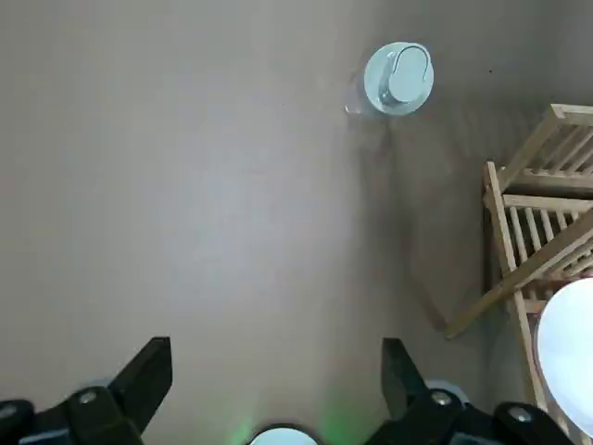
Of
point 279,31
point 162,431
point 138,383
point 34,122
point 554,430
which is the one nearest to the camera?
point 554,430

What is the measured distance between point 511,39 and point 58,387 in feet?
3.126

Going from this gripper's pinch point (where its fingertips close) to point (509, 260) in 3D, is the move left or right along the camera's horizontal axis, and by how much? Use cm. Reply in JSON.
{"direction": "right", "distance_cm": 28.1}

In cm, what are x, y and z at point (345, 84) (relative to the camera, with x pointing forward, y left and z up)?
(51.8, -6.8, 20.6)

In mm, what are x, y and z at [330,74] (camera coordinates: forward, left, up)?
(515, -46, 220)

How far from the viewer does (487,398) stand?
0.641m

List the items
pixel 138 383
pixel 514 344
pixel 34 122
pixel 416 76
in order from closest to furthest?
pixel 138 383
pixel 416 76
pixel 34 122
pixel 514 344

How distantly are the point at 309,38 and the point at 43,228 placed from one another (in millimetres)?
520

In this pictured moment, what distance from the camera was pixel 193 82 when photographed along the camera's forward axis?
1.712ft

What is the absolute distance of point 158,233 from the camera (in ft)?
1.923

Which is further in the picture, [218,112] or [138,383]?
[218,112]

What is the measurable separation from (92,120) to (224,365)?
0.463 m

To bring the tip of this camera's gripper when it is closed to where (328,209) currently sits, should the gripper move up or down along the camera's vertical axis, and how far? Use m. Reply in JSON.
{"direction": "up", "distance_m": 0.080}

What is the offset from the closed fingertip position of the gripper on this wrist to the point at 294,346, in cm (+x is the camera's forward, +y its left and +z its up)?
(47.7, -0.1, -15.8)

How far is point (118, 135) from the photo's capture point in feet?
1.789

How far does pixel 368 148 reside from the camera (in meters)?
0.541

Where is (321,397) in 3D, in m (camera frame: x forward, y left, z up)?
(0.657, -0.044, -0.311)

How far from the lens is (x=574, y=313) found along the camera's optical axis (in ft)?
1.364

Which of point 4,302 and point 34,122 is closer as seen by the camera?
point 34,122

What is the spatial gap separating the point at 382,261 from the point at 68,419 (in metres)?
0.535

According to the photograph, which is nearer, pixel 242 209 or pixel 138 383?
pixel 138 383

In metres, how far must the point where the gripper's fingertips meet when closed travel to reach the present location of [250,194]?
0.426

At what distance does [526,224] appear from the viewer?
1.713 feet

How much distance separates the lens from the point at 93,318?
631 mm

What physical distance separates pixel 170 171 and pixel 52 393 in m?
0.494

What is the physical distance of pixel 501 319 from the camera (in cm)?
60.6

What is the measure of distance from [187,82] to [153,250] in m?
0.271
